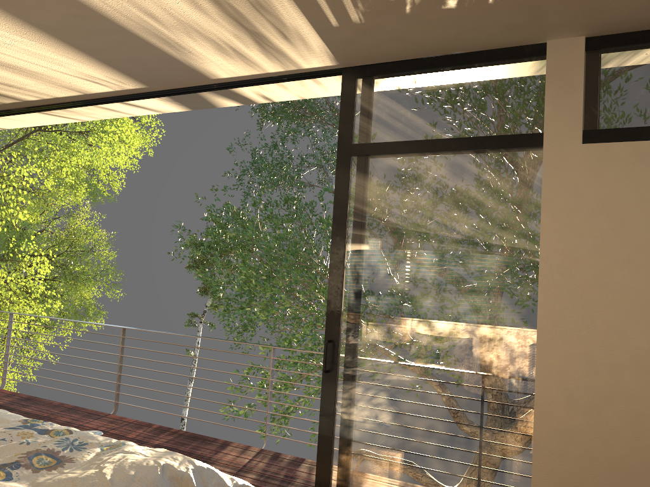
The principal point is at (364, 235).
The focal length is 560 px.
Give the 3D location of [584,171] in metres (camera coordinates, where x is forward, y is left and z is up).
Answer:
(2.45, -0.96, 0.28)

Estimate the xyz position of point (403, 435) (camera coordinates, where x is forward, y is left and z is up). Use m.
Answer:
(2.73, -0.19, -0.98)

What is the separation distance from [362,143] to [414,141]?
296 mm

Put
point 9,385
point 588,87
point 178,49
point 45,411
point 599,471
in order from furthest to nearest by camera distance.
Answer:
1. point 9,385
2. point 45,411
3. point 178,49
4. point 588,87
5. point 599,471

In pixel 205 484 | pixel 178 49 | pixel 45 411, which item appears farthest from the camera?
pixel 45 411

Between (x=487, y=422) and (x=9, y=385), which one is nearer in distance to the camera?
(x=487, y=422)

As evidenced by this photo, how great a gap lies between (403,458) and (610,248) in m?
1.38

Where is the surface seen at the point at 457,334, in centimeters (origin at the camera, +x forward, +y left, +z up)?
(266, -44, -47)

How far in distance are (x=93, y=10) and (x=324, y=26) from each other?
2.95ft

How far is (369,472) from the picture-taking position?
278cm

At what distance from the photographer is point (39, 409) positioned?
4983 mm

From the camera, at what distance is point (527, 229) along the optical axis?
101 inches

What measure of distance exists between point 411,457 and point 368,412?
0.30 meters

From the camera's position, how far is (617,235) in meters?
2.37

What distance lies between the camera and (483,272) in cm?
264

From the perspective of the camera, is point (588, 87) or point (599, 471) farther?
point (588, 87)

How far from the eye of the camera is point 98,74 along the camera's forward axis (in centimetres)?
323

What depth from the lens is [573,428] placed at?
2.37m

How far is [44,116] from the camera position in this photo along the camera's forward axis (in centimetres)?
486

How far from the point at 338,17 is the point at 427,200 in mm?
981

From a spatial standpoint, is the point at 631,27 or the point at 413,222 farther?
the point at 413,222

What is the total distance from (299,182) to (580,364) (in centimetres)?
856

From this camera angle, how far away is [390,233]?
2868 mm
